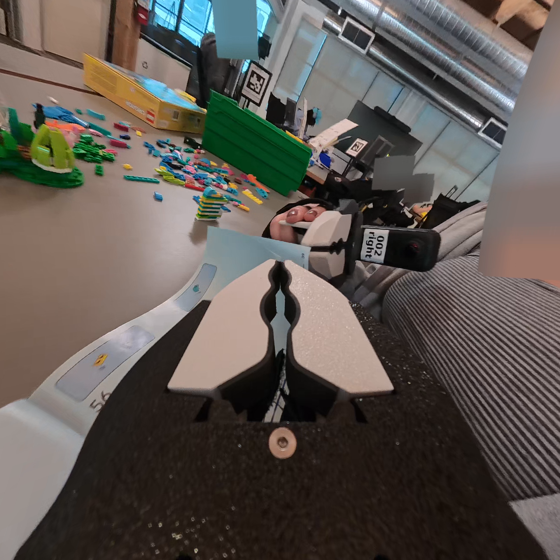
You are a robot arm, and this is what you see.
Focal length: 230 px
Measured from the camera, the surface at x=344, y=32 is 495.8 centimetres away.
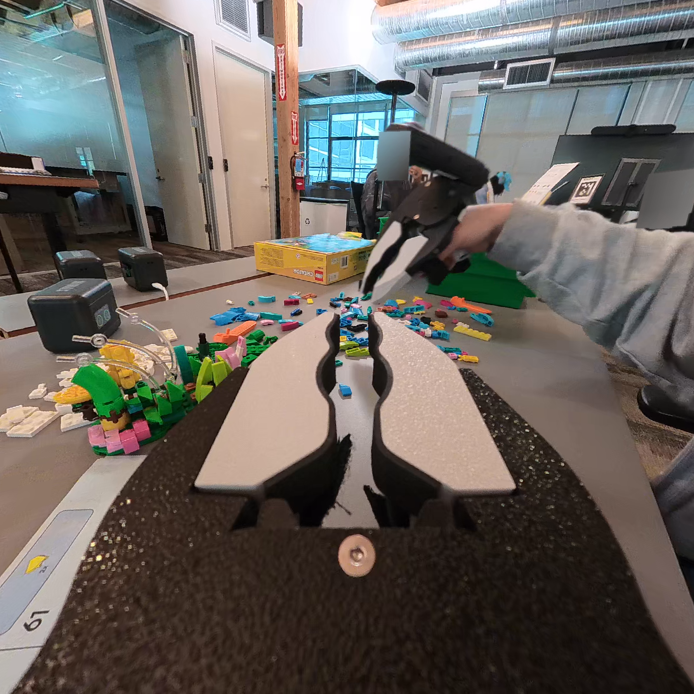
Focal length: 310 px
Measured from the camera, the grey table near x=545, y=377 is 33.5 centimetres away.
